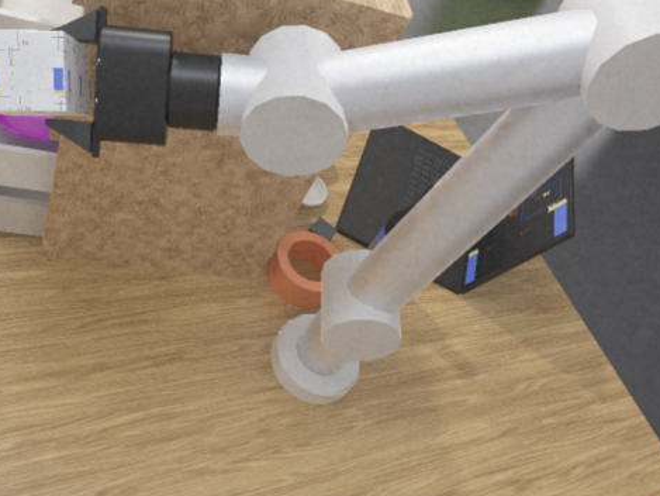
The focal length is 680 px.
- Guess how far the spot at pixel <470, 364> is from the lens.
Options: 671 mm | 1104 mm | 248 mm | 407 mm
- 1104 mm
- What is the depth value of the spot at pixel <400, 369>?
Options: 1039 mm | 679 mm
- 1039 mm
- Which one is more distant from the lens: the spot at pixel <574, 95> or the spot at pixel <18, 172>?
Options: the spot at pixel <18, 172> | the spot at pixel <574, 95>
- the spot at pixel <18, 172>
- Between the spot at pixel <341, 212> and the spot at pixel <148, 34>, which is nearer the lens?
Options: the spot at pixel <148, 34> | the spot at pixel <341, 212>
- the spot at pixel <148, 34>
